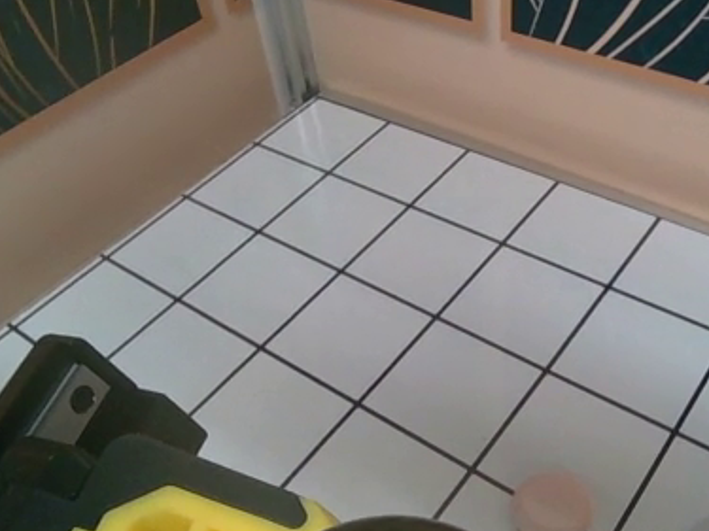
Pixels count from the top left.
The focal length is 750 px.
- Is pixel column 21, row 144 out past 2 m from the camera?
- Nope.
- depth from camera for pixel column 452, row 46
Tell me briefly.
- Along the camera's viewing axis, pixel column 452, row 46 is 0.732 m out.
- In this image, is pixel column 604, row 46 over 0.3 m away from the camera?
- Yep.
